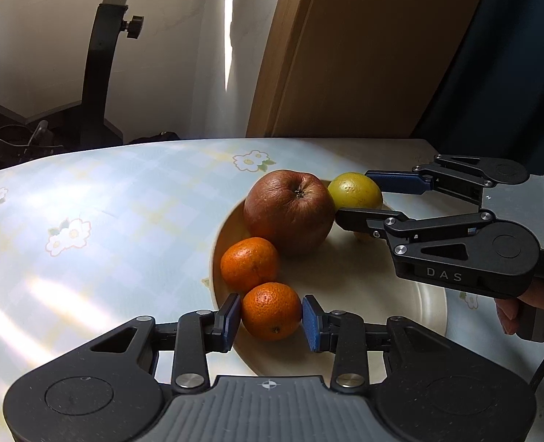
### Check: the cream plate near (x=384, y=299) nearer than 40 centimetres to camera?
yes

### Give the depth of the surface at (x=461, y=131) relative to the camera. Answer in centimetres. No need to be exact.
about 43 centimetres

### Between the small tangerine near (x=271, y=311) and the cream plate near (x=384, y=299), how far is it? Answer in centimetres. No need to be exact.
about 12 centimetres

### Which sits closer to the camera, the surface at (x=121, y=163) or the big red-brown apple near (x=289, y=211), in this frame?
the big red-brown apple near (x=289, y=211)

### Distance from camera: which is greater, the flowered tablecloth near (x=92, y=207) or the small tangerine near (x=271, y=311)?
the flowered tablecloth

